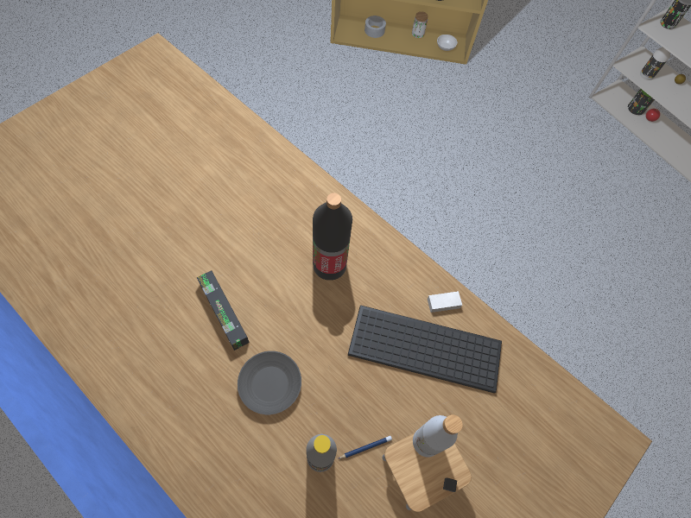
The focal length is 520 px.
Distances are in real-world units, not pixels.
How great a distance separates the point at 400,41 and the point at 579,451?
2.118m

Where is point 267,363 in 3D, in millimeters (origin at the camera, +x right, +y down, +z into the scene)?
(-183, 244, 1210)

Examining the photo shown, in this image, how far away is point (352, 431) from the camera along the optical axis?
1160mm

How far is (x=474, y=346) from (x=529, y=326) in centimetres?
81.7

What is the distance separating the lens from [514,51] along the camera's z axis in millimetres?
2642

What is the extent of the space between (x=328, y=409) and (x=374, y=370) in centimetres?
14.1

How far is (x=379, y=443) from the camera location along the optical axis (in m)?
1.142

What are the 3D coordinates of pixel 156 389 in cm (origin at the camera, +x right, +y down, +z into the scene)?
(-43.1, 29.9, 117.7)

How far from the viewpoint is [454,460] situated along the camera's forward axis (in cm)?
106.4

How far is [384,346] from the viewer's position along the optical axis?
1.235 metres

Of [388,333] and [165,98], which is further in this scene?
[165,98]

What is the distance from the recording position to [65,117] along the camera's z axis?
151.1 centimetres

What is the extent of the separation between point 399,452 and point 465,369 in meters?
0.270

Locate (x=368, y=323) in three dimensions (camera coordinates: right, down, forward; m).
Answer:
(0.056, 0.157, 1.259)

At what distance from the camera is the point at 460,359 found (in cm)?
123.1

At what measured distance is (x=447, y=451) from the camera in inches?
42.15

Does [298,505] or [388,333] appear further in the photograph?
[388,333]

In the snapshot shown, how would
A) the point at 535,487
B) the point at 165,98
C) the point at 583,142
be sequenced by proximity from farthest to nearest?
1. the point at 583,142
2. the point at 165,98
3. the point at 535,487

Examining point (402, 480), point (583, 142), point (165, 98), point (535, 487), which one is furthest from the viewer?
point (583, 142)

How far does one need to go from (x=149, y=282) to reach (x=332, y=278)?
1.507 feet

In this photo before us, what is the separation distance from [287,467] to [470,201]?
1.455 m

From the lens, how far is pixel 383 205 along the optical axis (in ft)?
7.137
